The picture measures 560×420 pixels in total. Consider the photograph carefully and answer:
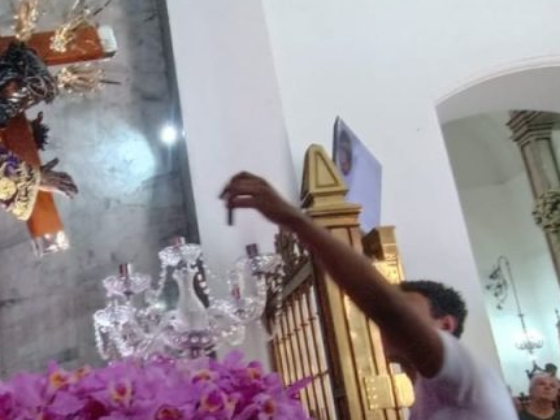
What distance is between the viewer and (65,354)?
337cm

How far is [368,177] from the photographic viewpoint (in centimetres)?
346

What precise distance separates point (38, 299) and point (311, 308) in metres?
1.99

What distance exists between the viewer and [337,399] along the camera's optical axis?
6.33 feet

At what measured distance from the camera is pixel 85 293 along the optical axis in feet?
11.5

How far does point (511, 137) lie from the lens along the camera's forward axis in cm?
1416

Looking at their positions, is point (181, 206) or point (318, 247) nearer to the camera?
point (318, 247)

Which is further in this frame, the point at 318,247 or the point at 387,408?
the point at 387,408

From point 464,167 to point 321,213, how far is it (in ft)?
45.9

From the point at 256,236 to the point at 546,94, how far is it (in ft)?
8.56

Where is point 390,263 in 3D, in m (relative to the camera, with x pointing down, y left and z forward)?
(0.19, -0.35, 2.27)

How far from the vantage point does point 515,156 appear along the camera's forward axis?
49.9 feet

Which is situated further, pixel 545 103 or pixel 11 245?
pixel 545 103

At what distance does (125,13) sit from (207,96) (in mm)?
1136

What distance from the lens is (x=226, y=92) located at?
3.63 m

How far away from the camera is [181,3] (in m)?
3.77

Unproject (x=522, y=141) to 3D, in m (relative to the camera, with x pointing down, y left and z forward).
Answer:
(-1.19, -4.36, 13.63)

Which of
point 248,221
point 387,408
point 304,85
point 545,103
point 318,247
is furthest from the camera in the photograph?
point 545,103

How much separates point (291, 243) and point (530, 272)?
1320 cm

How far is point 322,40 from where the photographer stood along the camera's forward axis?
4.18 metres

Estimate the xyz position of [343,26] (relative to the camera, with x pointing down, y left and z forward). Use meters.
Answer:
(-1.11, -0.34, 4.26)

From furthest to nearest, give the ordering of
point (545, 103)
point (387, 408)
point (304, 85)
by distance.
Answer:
point (545, 103)
point (304, 85)
point (387, 408)

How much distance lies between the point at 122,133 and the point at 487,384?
3081 mm
